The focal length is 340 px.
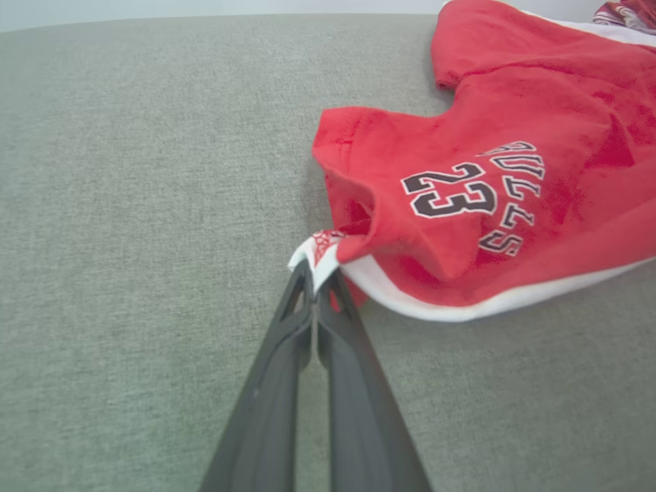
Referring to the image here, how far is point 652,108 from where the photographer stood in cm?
20.4

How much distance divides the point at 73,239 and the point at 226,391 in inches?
3.86

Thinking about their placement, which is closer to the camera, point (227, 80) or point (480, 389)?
point (480, 389)

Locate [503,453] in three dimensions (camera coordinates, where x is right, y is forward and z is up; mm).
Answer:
(64, 117, -76)

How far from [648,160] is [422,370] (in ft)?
0.573

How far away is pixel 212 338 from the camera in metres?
0.123

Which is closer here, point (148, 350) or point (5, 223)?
point (148, 350)

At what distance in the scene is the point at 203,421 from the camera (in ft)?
0.358

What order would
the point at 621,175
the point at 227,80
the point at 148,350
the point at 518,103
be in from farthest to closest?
1. the point at 227,80
2. the point at 518,103
3. the point at 621,175
4. the point at 148,350

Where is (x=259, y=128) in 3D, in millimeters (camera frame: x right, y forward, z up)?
(-40, 194, 69)

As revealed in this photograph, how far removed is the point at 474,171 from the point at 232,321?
12.4 centimetres

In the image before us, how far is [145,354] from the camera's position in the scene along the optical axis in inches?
4.61

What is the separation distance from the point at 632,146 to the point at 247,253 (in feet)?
0.720

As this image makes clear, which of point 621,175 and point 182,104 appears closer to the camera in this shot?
point 621,175

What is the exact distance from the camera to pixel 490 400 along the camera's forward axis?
0.126m

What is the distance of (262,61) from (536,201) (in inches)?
8.22

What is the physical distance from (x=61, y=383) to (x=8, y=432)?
0.022 m

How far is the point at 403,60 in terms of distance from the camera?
26.6cm

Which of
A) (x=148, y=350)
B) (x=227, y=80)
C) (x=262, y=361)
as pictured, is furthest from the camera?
(x=227, y=80)

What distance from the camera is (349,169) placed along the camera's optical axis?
16.0cm

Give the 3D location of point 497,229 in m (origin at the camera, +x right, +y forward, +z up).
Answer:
(0.072, 0.143, 0.007)

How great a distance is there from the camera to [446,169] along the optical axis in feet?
0.515

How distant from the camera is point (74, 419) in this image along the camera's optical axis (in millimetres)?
104
